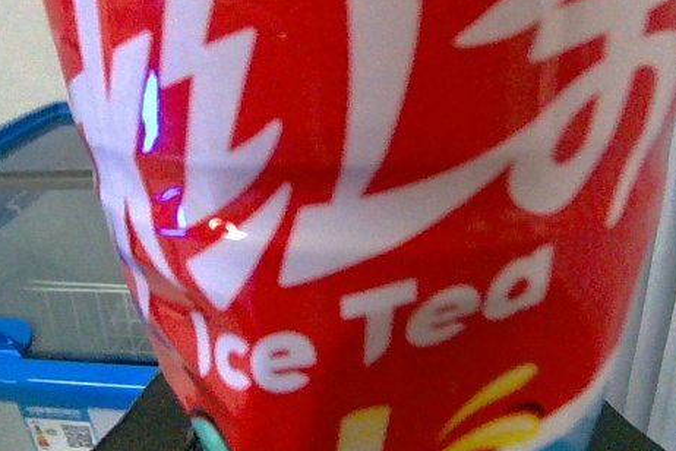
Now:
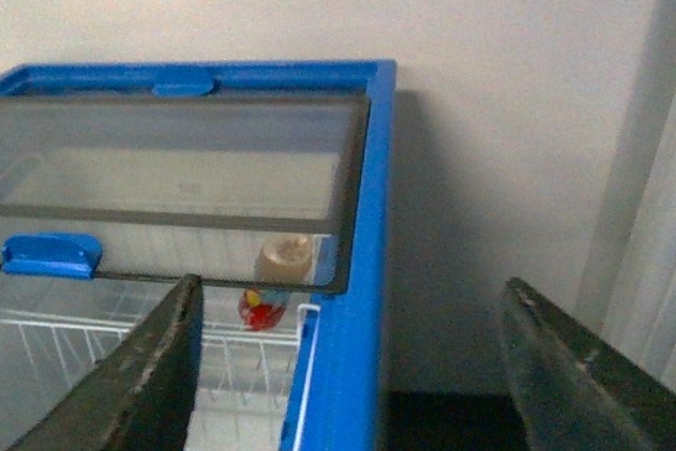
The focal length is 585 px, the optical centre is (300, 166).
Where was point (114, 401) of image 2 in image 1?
on the gripper
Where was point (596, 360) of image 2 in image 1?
on the gripper
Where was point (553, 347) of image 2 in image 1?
on the gripper
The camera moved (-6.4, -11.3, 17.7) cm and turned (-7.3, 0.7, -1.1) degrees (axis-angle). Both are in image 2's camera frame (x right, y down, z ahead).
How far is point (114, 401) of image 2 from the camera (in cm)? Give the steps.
Same point in image 1: it moves with the camera, so can't triangulate
Estimated depth ~ 7.0 cm
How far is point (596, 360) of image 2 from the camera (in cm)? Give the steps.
Same point in image 1: it moves with the camera, so can't triangulate
Estimated depth ~ 7.6 cm
